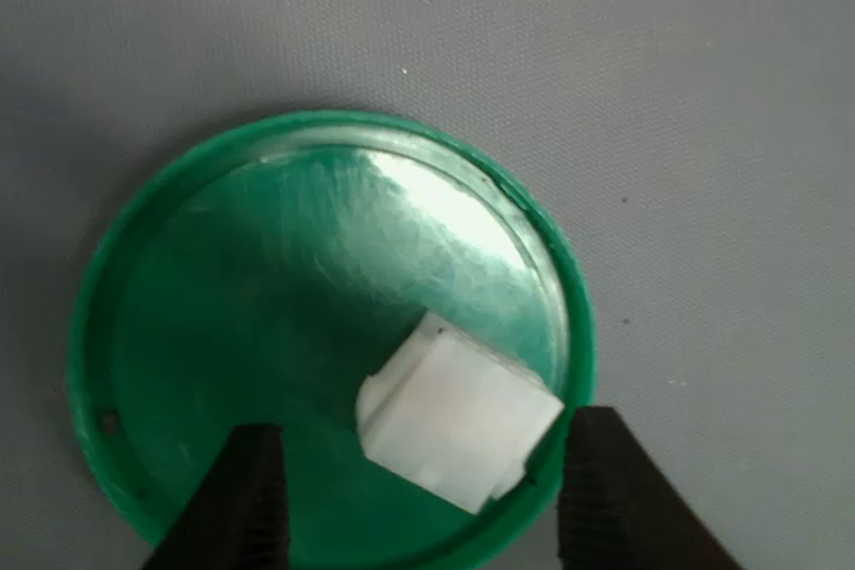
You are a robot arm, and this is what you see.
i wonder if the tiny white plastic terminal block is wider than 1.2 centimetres Yes.
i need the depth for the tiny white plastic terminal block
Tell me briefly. Depth: 14.8 centimetres.
